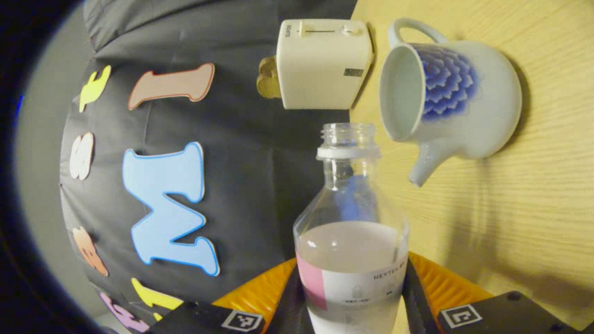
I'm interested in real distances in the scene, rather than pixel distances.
Tell me the distance between the point at [284, 96] and the point at [452, 202].
Approximately 37.9 centimetres
Tell me the distance between the point at [347, 167] and the point at [408, 299].
Approximately 8.7 centimetres
Tell me the distance between the point at [355, 294] and the point at [277, 206].
Approximately 44.1 centimetres
Compare the point at [355, 294] with the point at [277, 206]: which one is closer to the camera?
The point at [355, 294]
What's the z-distance of the point at [347, 167] from the camera?
Approximately 10.1 centimetres
Need depth of the point at [452, 202] from the camera.
Approximately 16.2 centimetres
